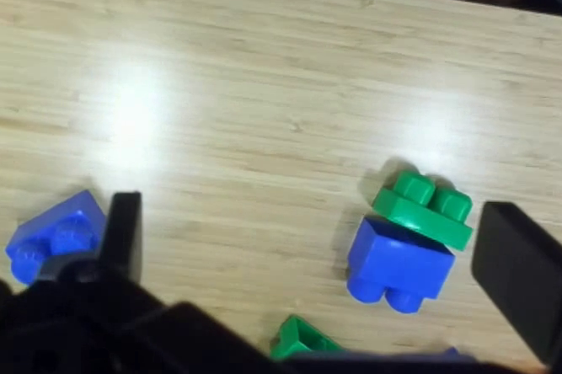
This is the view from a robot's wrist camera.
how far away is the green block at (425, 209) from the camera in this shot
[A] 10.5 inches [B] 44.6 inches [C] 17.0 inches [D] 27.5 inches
C
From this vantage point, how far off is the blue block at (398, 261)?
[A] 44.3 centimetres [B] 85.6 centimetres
A
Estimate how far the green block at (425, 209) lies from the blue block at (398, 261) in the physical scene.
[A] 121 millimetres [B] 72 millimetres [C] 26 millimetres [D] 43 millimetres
D
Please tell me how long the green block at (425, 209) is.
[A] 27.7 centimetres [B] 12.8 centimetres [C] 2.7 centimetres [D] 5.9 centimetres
D
